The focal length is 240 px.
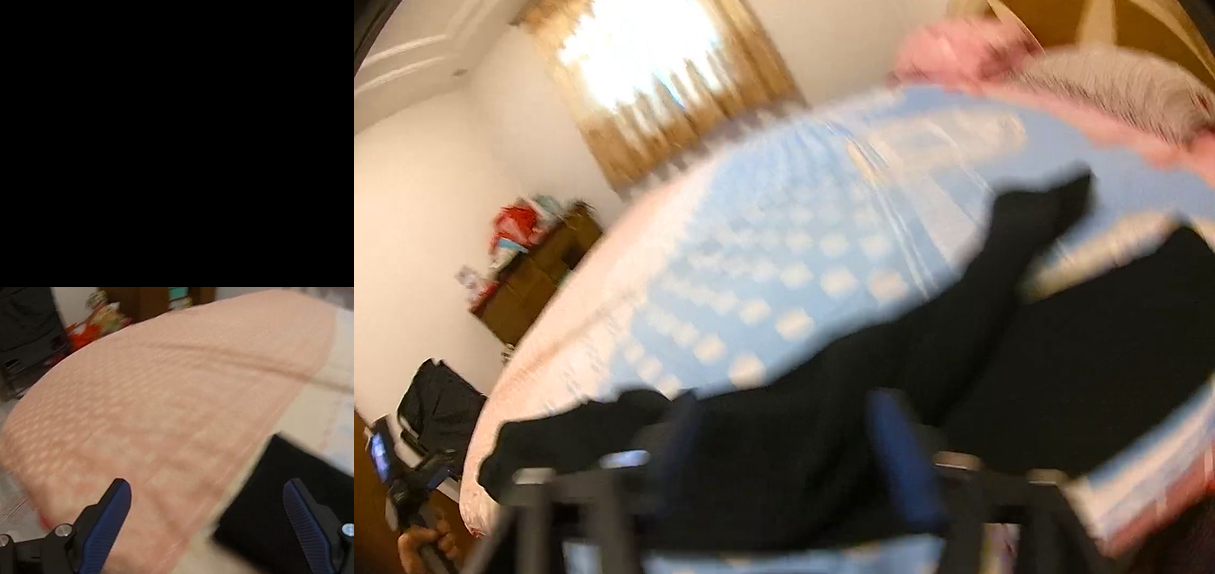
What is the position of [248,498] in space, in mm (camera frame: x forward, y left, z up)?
(168, -52, -51)

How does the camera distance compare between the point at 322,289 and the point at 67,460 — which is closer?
the point at 67,460

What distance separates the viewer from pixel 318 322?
25.53 inches

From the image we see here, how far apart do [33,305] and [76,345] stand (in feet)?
1.452

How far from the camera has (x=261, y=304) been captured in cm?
72.4

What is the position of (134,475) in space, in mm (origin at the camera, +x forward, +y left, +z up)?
(204, 37, -39)

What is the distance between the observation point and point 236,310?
2.017ft

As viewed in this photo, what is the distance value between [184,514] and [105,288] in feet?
6.409

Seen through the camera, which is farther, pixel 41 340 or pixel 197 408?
pixel 41 340

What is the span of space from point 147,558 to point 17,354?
4.944ft

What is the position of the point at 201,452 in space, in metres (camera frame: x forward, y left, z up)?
(0.223, -0.023, -0.021)

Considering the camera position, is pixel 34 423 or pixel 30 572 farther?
pixel 34 423

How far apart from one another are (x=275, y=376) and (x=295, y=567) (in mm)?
285

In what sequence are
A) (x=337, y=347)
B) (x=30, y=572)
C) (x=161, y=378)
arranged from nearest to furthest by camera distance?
(x=30, y=572) → (x=161, y=378) → (x=337, y=347)

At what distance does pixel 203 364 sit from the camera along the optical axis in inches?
13.66

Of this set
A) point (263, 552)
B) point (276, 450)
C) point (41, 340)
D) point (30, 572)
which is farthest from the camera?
point (41, 340)

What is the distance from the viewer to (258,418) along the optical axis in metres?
0.265

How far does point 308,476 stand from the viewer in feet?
0.603

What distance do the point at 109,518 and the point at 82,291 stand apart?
2002 millimetres

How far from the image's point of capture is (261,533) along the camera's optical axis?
0.488 feet

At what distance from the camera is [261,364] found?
362mm

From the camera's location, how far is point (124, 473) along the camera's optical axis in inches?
8.08

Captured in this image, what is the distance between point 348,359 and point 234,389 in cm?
37.2
